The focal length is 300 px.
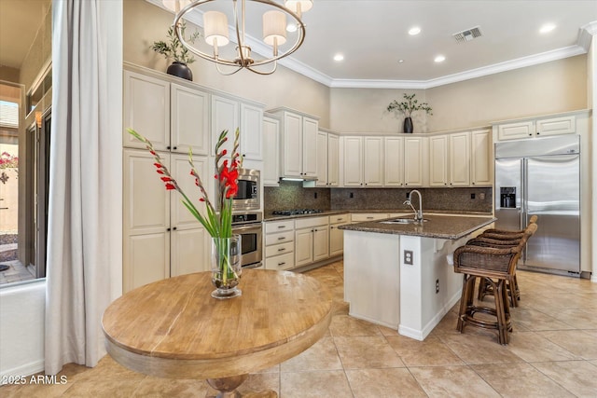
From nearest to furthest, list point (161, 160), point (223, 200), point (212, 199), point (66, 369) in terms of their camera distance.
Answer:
point (223, 200)
point (66, 369)
point (161, 160)
point (212, 199)

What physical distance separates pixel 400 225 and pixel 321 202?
292 centimetres

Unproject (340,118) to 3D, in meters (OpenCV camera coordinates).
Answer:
(0.84, -1.63, 6.09)

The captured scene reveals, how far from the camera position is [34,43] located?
2.24m

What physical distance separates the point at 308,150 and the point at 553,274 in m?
4.06

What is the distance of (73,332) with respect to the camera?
2086mm

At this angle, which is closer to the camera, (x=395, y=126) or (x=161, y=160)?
(x=161, y=160)

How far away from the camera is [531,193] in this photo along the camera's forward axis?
4.41 m

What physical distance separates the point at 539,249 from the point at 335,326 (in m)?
3.68

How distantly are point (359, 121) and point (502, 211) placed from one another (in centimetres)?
297

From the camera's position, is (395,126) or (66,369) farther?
(395,126)

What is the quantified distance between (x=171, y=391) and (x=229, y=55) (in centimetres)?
396

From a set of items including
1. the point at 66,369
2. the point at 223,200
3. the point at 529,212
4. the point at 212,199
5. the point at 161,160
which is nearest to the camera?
the point at 223,200

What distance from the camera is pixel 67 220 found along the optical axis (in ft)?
6.68

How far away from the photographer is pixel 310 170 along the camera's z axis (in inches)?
195

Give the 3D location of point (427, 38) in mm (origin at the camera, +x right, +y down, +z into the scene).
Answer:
(1862, -2313, 4320)

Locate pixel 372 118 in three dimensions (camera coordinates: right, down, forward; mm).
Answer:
(1505, -1628, 6082)

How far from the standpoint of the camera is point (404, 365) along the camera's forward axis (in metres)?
2.11

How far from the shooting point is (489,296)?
349 centimetres

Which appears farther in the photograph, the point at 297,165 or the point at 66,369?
the point at 297,165

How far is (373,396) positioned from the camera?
1794mm

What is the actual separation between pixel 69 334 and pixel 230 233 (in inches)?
66.3

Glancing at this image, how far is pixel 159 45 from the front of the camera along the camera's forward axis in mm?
3186
